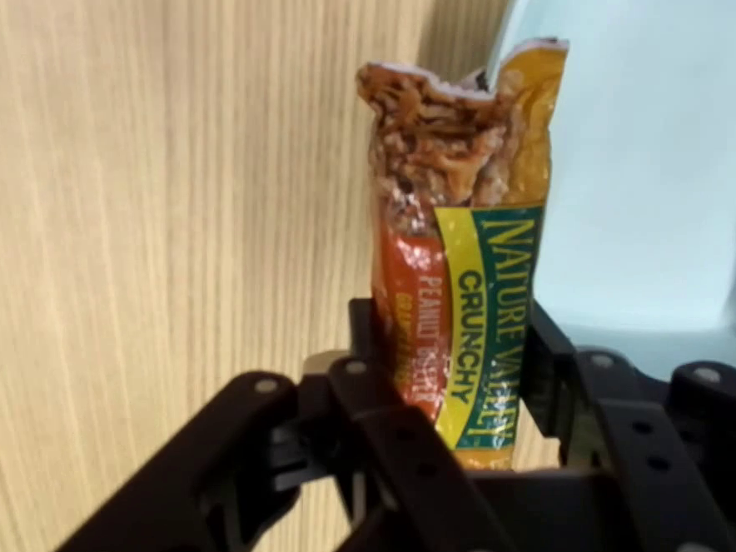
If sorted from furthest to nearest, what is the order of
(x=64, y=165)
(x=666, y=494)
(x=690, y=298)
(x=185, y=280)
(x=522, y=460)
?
(x=522, y=460), (x=690, y=298), (x=185, y=280), (x=64, y=165), (x=666, y=494)

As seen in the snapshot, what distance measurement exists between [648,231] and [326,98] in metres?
0.133

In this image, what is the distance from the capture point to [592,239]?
0.237 metres

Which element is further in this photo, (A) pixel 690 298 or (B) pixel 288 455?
(A) pixel 690 298

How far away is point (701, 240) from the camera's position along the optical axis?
9.54 inches

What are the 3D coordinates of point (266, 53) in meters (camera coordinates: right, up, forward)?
(-0.033, 0.071, 0.191)

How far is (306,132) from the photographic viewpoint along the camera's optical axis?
0.204 m

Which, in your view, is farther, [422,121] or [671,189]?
[671,189]

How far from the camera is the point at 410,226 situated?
0.440 ft

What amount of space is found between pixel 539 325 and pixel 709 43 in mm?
127

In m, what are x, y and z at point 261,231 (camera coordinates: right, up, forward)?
(-0.039, 0.016, 0.219)

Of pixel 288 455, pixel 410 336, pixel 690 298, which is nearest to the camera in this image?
pixel 288 455

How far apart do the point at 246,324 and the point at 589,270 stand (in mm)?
136

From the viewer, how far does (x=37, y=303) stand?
22.1cm

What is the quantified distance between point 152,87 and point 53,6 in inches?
1.39

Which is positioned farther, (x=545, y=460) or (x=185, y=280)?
(x=545, y=460)

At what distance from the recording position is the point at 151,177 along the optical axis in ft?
0.672

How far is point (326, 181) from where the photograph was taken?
21.4 cm

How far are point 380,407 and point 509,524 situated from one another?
30 mm

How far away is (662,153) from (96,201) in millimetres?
200

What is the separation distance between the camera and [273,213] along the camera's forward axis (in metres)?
0.217

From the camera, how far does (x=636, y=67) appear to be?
207mm

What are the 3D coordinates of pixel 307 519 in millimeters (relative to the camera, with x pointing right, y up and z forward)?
(-29, -118, 293)
